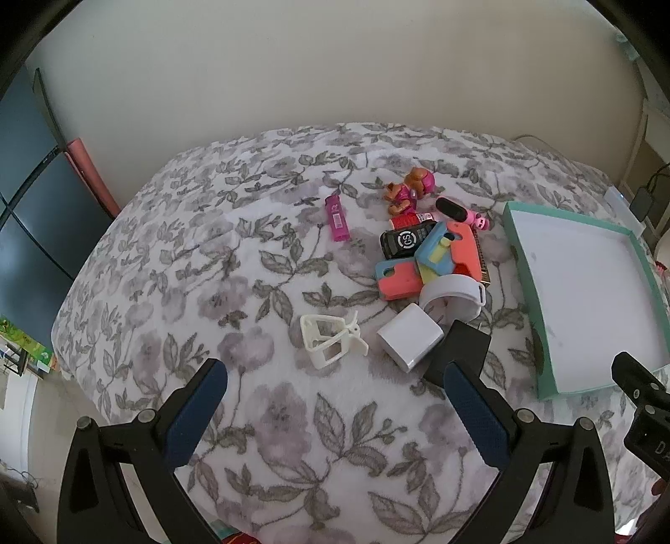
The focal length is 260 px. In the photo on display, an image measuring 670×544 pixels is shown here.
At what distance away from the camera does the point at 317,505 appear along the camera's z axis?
153 millimetres

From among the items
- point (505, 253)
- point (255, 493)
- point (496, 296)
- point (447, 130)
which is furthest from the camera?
point (447, 130)

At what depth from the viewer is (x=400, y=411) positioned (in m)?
0.190

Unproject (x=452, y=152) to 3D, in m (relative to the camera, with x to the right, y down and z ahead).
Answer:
(0.213, -0.243, 0.379)

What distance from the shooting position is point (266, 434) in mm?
194

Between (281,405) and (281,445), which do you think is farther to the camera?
(281,405)

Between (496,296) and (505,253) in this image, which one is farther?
(505,253)

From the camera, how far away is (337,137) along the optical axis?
46.5 centimetres

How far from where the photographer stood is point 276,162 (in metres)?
0.448

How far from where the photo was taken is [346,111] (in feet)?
1.644

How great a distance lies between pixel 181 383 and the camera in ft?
0.761

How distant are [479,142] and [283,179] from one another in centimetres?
39.1

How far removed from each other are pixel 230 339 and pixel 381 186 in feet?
0.940

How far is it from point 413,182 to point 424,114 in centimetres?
31.5

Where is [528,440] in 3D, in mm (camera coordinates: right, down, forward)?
(59, 46, 50)

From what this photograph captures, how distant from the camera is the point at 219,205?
0.402m

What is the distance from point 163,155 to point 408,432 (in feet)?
3.608
